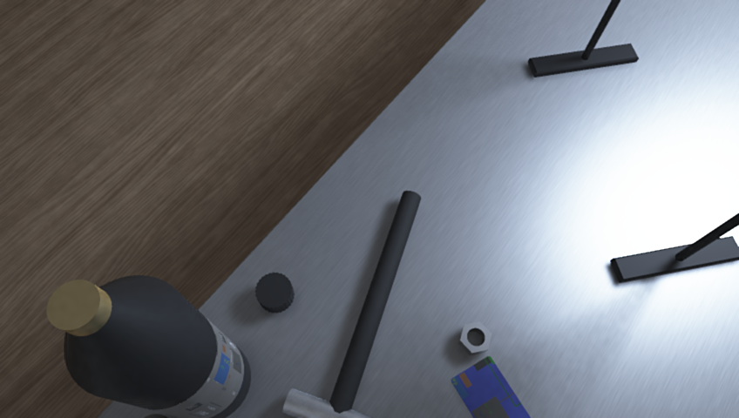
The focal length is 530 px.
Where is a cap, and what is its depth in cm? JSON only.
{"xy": [274, 293], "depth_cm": 60.6}
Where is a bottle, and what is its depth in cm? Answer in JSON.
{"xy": [148, 347], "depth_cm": 34.8}
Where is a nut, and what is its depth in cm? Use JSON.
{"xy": [481, 332], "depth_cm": 60.2}
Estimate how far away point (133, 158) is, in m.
1.549
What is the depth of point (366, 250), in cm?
65.6
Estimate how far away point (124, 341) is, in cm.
33.4
